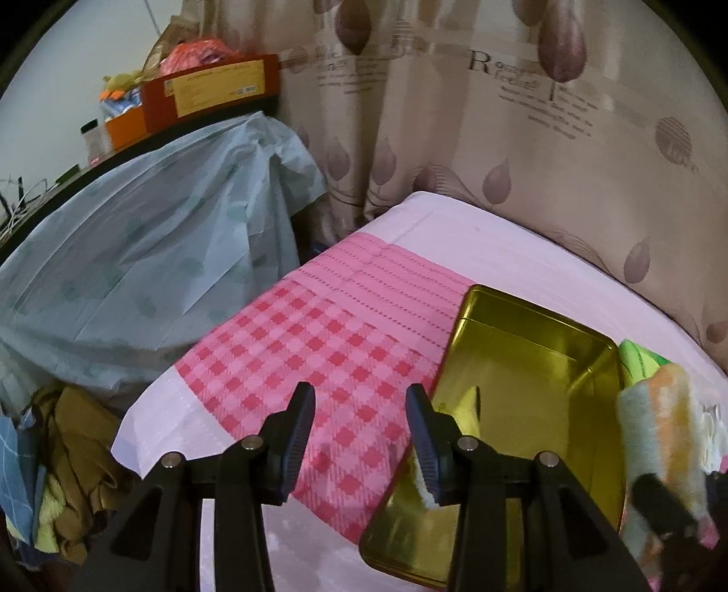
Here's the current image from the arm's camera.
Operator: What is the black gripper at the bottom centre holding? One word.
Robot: Nothing
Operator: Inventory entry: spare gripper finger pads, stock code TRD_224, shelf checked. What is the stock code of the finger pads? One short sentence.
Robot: The stock code of the finger pads is TRD_224.
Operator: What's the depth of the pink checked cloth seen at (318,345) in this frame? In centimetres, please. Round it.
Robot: 25 cm.
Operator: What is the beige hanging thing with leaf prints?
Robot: A curtain
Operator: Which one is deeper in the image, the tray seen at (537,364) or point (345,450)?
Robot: The tray seen at (537,364).
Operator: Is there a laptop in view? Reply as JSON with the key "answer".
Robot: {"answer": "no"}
